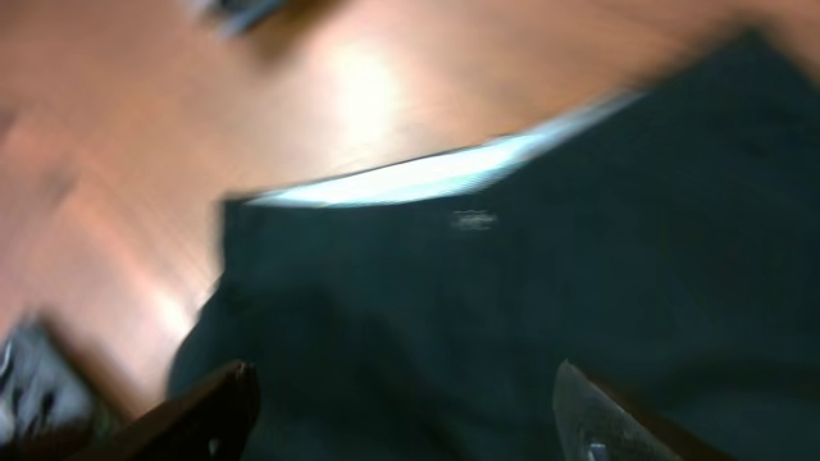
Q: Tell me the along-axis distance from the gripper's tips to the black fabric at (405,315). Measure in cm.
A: That'd be 18.7 cm.
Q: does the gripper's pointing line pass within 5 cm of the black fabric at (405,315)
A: No.
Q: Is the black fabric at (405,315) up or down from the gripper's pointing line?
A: Shift down.
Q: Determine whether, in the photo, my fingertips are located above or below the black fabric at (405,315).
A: The fingertips appear below the black fabric at (405,315) in the photo.
